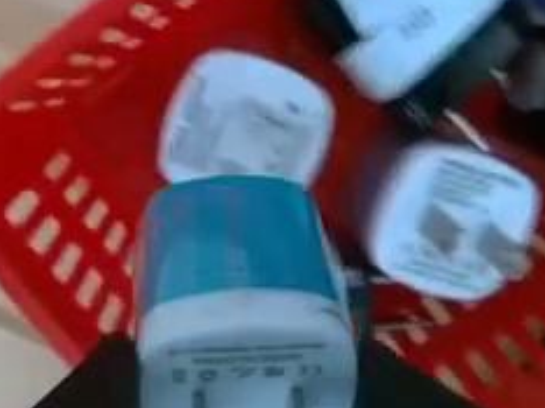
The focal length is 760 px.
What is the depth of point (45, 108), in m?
0.15
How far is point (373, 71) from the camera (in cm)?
15.0
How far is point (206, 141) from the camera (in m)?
0.15
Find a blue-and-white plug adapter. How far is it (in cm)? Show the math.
Position in the image: (231, 273)
Edge pixels: (137, 353), (354, 344)
Apparent size = sqrt((354 - 137)**2 + (353 - 344)**2) = 217 px
Real size ~ 2.7 cm
Distance from the camera = focal length * real size / apparent size = 760 * 2.7 / 217 = 9.5 cm
